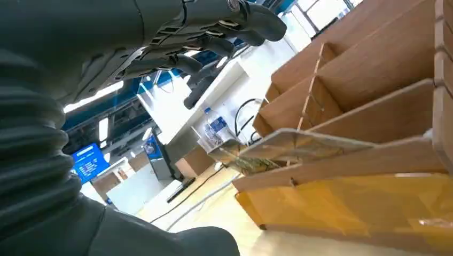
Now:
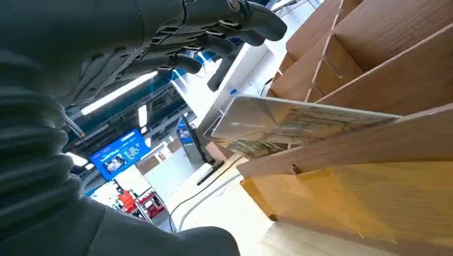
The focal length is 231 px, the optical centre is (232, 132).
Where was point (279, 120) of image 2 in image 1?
[298, 145]
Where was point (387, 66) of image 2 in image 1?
[365, 110]
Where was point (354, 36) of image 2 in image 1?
[333, 79]
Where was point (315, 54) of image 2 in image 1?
[301, 89]
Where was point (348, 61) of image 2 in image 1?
[327, 97]
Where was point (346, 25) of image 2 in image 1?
[327, 70]
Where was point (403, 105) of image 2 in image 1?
[374, 136]
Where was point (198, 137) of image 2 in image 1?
[168, 153]
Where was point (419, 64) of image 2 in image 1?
[385, 110]
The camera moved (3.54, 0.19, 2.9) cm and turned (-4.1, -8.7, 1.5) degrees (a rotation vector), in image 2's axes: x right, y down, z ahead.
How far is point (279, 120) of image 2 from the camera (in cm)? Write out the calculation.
In image 1: (298, 145)
Lens distortion: small
Corrected for the turn = (298, 145) rotated by (4.1, 8.7, -1.5) degrees = (338, 126)
Shift in x = 338 − 279 = 59 px
Pixels from centre = 338 − 232 = 106 px
Depth = (focal length × move right − pixels from centre × move ahead) / shift = (231 × 3.54 − 106 × 2.9) / 59 = (817.74 − 307.4) / 59 = 510.34 / 59 = 8.6 cm
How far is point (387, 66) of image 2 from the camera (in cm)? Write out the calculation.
In image 1: (365, 110)
Lens distortion: small
Corrected for the turn = (365, 110) rotated by (4.1, 8.7, -1.5) degrees = (417, 85)
Shift in x = 417 − 387 = 30 px
Pixels from centre = 417 − 232 = 185 px
Depth = (focal length × move right − pixels from centre × move ahead) / shift = (231 × 3.54 − 185 × 2.9) / 30 = (817.74 − 536.5) / 30 = 281.24 / 30 = 9.4 cm
